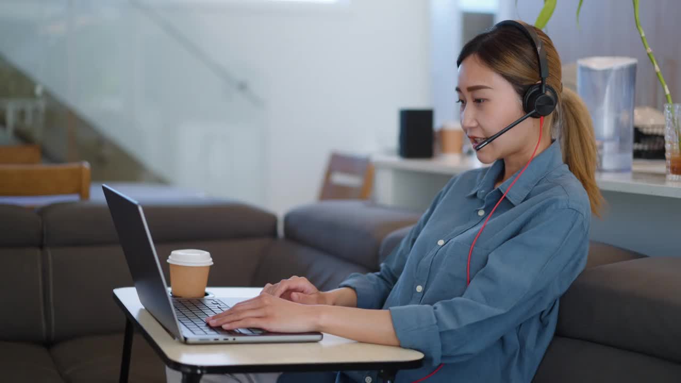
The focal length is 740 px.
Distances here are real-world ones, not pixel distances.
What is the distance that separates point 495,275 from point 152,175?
3.75m

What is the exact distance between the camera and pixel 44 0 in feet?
14.3

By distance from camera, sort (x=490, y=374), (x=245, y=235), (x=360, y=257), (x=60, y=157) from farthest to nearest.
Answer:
(x=60, y=157) > (x=245, y=235) > (x=360, y=257) > (x=490, y=374)

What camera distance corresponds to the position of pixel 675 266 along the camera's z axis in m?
1.26

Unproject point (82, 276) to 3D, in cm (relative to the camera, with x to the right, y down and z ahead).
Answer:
(-74, 24, 212)

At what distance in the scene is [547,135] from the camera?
1364mm

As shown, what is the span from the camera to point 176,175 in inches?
182

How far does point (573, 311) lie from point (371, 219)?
0.83 metres

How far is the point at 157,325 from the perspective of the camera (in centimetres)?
116

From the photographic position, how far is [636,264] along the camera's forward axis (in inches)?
50.9

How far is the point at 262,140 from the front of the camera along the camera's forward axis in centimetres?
484

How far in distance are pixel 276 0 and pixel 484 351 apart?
13.9 feet

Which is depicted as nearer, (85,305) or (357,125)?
(85,305)

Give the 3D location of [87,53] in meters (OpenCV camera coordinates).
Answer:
(-1.52, -0.83, 4.48)

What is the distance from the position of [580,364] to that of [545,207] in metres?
0.27

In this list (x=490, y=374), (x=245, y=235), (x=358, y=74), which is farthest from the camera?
(x=358, y=74)

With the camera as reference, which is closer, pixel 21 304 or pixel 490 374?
pixel 490 374

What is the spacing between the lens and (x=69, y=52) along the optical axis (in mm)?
4430

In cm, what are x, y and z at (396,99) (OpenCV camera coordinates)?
(41, -68, 551)

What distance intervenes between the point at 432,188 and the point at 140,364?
106 cm

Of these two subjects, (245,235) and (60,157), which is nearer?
(245,235)

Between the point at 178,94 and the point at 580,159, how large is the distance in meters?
3.61

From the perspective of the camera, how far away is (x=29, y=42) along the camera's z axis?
4.33m
